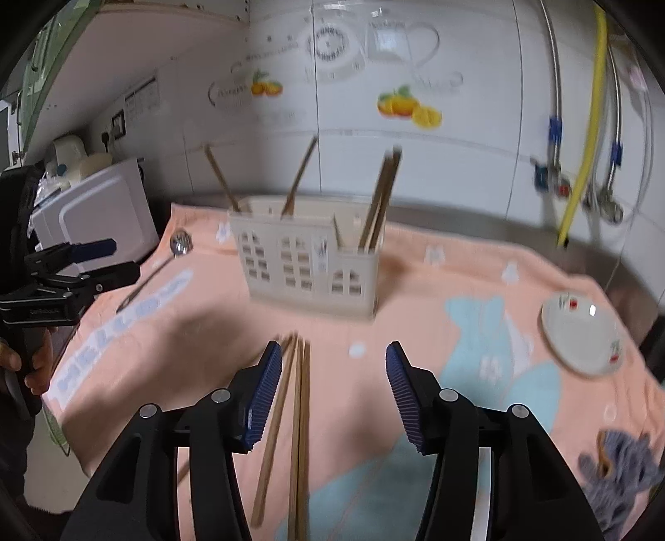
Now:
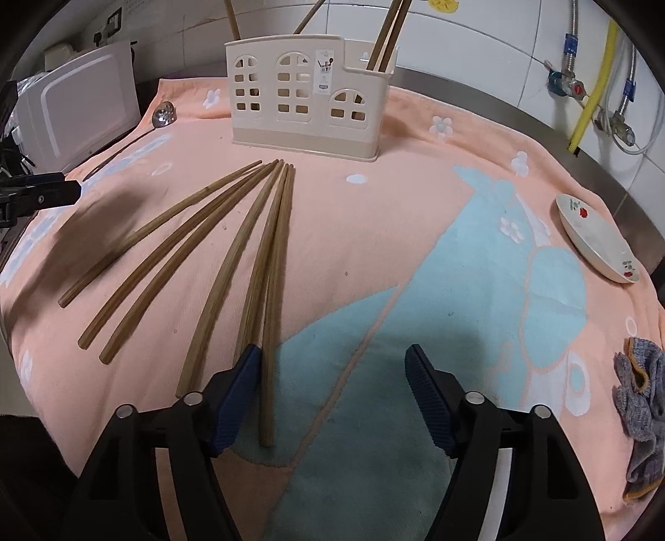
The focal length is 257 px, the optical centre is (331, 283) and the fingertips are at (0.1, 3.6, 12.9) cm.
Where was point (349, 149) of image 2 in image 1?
[350, 313]
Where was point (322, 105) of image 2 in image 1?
[323, 282]
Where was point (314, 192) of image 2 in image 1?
[326, 369]
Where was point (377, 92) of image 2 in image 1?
[369, 270]
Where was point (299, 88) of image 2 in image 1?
[302, 267]
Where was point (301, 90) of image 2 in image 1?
[303, 269]
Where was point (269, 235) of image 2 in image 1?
[297, 414]
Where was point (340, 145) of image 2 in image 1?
[342, 311]
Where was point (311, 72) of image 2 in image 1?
[310, 254]
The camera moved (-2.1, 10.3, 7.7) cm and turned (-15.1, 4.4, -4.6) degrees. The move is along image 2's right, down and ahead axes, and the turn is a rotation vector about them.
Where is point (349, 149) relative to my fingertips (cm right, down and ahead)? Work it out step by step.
Match in image 1: (350, 313)
Lens distortion: too large to triangulate
Depth by eye ≈ 25.8 cm
Right of the camera ≈ 2.0 cm
Down from the camera ≈ -15.0 cm
Offset = (right, down, depth) - fingertips = (2.0, -15.0, 25.8) - (0.1, 3.6, 12.9) = (1.9, -18.6, 12.9) cm
Between the fingers? no
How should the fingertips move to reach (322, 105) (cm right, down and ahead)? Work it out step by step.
Match in image 1: (323, 282)
Lens distortion: too large to triangulate
Depth by eye ≈ 22.2 cm
Right of the camera ≈ -1.0 cm
Down from the camera ≈ -18.7 cm
Offset = (right, down, depth) - fingertips = (-1.0, -18.7, 22.2) - (0.1, 3.6, 12.9) = (-1.1, -22.3, 9.3) cm
Between the fingers? no
